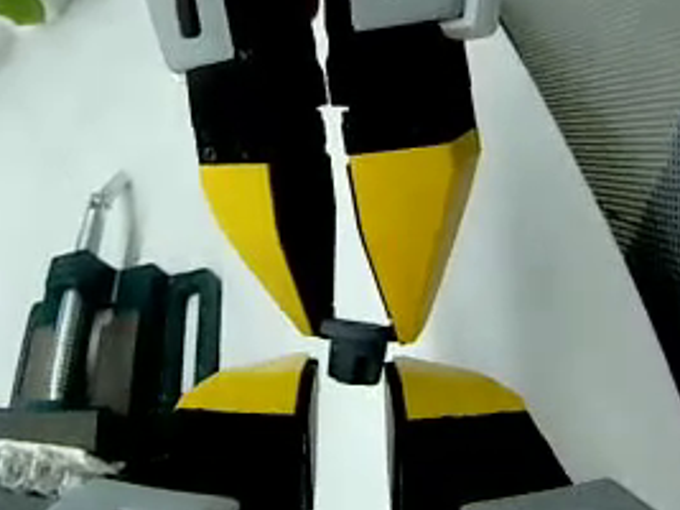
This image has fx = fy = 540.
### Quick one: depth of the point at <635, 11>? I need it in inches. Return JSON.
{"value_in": 8.2}

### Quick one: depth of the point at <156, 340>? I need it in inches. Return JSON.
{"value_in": 9.7}

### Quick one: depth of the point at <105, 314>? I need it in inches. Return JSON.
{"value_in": 10.0}

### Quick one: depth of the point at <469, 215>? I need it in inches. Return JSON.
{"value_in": 9.6}

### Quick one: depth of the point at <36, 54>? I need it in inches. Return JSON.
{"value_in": 22.3}

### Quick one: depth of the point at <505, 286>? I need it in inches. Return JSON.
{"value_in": 8.6}

